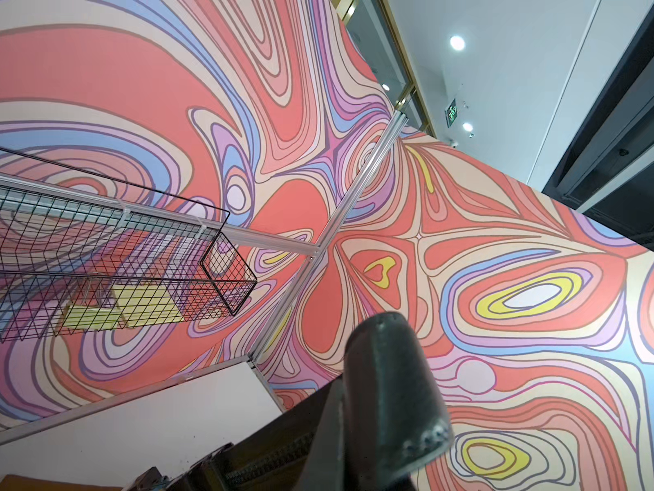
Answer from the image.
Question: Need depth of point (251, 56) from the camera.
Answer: Roughly 509 mm.

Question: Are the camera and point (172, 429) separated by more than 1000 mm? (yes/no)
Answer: no

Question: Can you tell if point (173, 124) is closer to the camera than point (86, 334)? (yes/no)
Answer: yes

